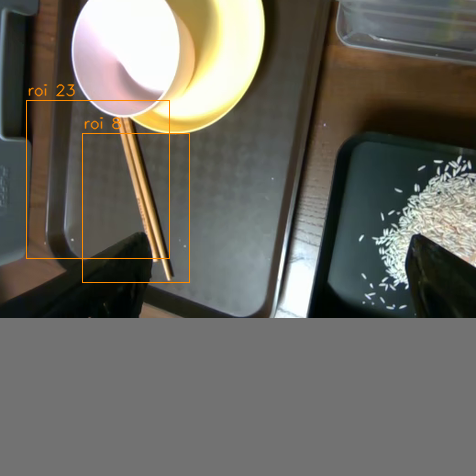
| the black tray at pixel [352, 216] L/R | right |
